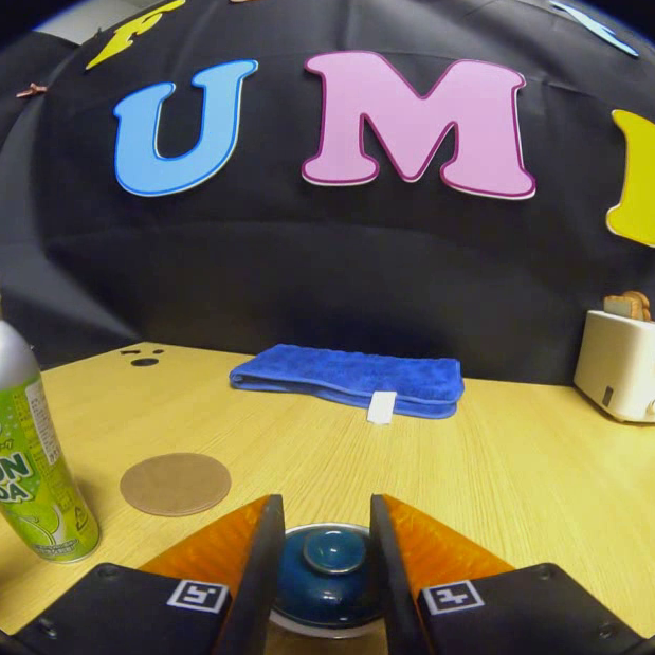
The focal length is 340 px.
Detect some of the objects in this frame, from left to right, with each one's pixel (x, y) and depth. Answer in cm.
1. blue letter U: [140, 169], 53.6 cm
2. round brown coaster: [179, 484], 24.7 cm
3. blue bowl: [327, 587], 10.2 cm
4. blue towel: [424, 387], 46.9 cm

